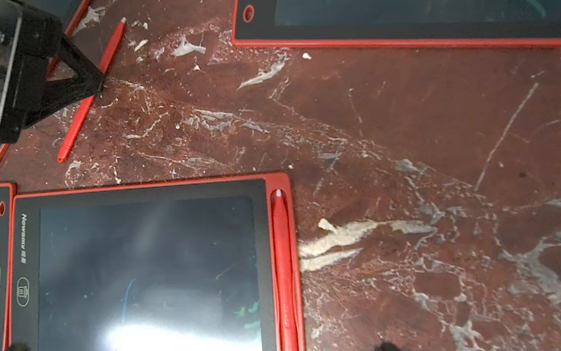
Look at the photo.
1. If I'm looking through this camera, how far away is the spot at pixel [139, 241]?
22.9 centimetres.
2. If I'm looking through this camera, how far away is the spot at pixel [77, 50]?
20.3 centimetres.
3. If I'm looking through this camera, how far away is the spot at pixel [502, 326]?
21.0 centimetres.
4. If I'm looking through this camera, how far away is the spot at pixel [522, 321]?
21.0 centimetres.
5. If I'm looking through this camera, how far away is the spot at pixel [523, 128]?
21.7 centimetres.
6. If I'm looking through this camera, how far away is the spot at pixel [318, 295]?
21.9 centimetres.
